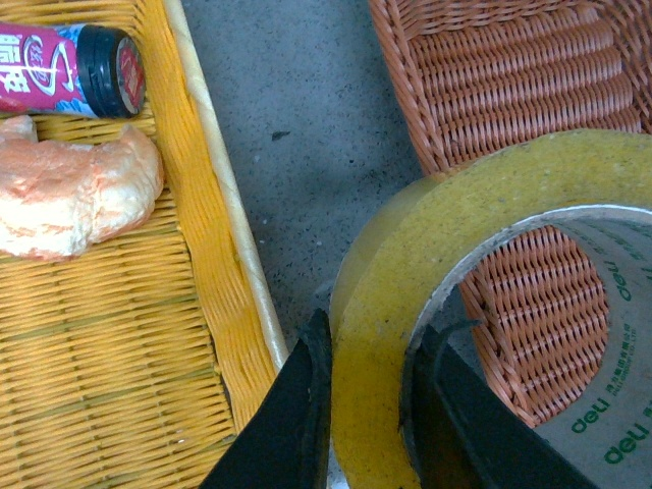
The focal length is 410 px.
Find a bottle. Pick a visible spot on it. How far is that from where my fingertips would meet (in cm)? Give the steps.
Where the fingertips would meet: at (366, 323), depth ≈ 10.2 cm
Bottle: at (56, 71), depth ≈ 20.6 cm
Forward = object depth - fingertip depth = 20.6 - 10.2 = 10.4 cm
Right of the fingertips ≈ -14.8 cm
Down from the fingertips ≈ -11.0 cm
Total distance = √(forward² + right² + down²) = √(10.4² + (-14.8)² + (-11.0)²) = 21.2 cm
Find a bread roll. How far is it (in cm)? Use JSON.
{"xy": [71, 199], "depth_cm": 19.5}
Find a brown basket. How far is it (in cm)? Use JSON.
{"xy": [489, 82], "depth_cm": 28.7}
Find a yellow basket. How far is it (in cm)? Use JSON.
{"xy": [102, 357], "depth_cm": 22.9}
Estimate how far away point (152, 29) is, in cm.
22.5
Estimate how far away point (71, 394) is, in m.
0.223
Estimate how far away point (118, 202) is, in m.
0.206
